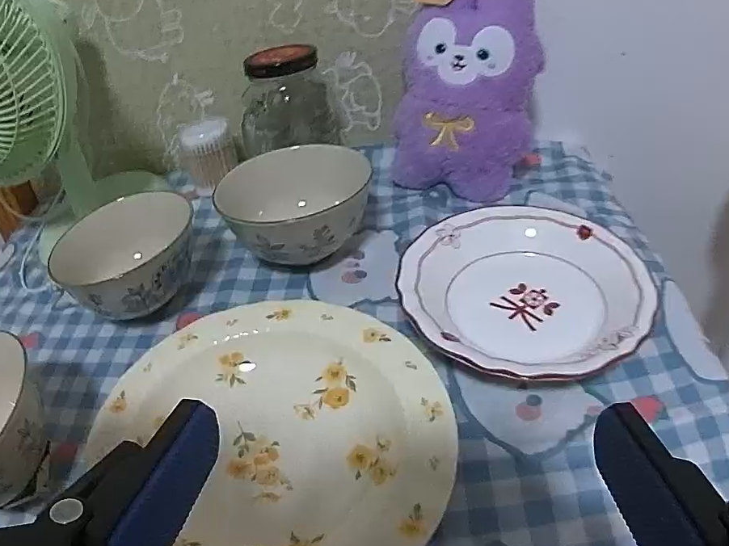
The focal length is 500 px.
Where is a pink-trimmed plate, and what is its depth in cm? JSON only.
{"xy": [520, 292], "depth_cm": 35.5}
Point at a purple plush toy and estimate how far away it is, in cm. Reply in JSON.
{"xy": [474, 56], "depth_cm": 41.5}
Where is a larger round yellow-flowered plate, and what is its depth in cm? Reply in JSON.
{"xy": [330, 482], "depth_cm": 24.5}
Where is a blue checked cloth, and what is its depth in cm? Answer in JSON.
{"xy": [528, 500], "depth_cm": 23.5}
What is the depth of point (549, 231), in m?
0.384
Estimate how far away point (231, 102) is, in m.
0.521
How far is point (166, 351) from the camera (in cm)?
28.7
